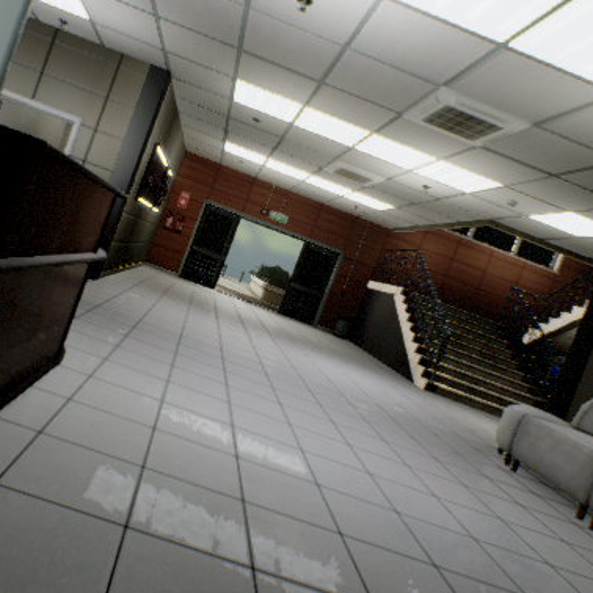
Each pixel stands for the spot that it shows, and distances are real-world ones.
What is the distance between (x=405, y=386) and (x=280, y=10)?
6.49 m

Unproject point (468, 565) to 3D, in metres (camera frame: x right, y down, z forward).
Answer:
(0.85, 1.37, 2.80)

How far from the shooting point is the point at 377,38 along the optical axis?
441 centimetres

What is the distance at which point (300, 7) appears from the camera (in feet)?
14.0

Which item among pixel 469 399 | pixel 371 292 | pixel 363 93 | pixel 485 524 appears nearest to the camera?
pixel 485 524

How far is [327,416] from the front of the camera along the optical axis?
15.4 ft

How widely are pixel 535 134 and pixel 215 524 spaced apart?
4.98 m

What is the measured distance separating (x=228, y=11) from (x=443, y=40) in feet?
6.75

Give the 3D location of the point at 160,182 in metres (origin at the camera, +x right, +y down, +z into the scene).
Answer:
(-2.73, -2.28, 9.60)

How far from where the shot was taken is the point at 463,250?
48.7ft

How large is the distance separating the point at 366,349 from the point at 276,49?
903cm

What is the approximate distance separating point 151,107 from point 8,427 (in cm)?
605

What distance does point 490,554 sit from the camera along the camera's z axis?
3074 mm

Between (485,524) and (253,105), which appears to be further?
(253,105)

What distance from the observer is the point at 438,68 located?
15.1 feet

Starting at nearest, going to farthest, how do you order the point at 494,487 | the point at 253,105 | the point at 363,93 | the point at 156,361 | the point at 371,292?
1. the point at 156,361
2. the point at 494,487
3. the point at 363,93
4. the point at 253,105
5. the point at 371,292

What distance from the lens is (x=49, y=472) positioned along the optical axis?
1.93 meters

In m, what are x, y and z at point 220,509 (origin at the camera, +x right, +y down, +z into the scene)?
(-0.35, 0.94, 2.25)

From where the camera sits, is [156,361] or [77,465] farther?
[156,361]

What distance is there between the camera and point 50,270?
2.28 meters

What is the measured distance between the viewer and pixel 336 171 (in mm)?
9526

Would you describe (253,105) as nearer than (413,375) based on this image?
Yes

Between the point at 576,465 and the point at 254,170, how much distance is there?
964 cm
